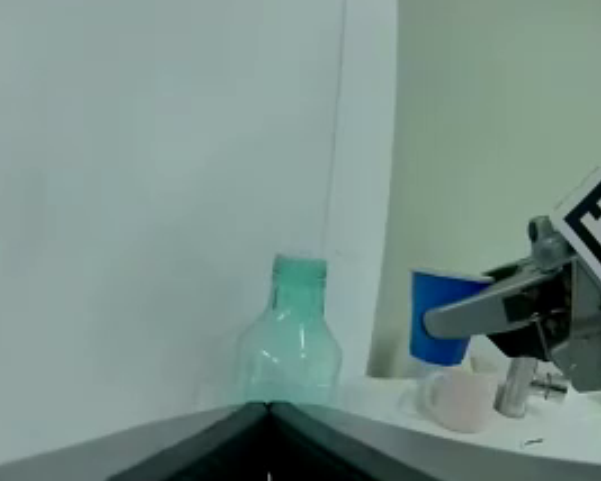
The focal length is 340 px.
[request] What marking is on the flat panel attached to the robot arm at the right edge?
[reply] It has a black-and-white blocky pattern, like part of a square marker.
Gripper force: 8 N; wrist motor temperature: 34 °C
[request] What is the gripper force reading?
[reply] 8 N
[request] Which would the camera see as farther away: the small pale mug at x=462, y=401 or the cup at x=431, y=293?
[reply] The small pale mug.
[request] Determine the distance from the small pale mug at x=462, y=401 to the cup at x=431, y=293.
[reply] 293 mm.
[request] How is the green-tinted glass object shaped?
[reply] It has a narrow neck that widens at sloping shoulders into a broad body.
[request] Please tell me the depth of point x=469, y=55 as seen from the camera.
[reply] 684 mm.
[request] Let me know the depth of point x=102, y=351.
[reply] 482 mm.
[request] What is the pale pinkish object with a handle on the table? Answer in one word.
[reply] Mug
